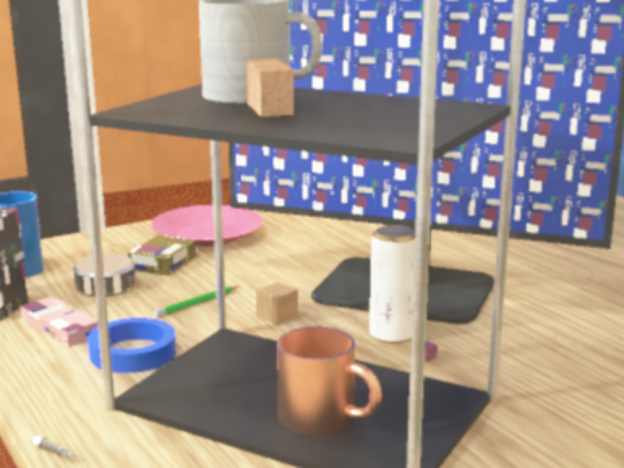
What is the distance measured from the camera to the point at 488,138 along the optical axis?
3.851ft

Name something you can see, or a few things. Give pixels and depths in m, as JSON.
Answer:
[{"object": "can", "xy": [393, 284], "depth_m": 1.099}, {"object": "box", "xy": [162, 255], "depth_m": 1.342}, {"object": "plate", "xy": [203, 224], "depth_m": 1.550}, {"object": "mug", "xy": [247, 41], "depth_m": 0.907}]

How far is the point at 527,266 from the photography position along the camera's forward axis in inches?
54.02

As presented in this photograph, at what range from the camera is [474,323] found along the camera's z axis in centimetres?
118.4

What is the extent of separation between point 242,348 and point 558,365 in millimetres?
359

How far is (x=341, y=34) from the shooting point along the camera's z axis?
1199 mm

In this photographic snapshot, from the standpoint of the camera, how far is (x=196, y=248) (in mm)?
1409

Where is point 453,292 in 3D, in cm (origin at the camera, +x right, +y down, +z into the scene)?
(18.6, 7.7, 125.3)

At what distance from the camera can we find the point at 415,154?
72.3cm

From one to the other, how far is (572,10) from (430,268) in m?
0.41

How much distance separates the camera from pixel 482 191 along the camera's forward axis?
1.20 meters

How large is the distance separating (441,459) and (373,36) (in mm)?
553

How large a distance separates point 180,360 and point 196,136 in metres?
0.34

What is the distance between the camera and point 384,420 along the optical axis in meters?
0.94

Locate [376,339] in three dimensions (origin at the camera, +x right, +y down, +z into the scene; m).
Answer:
(0.078, 0.127, 1.137)
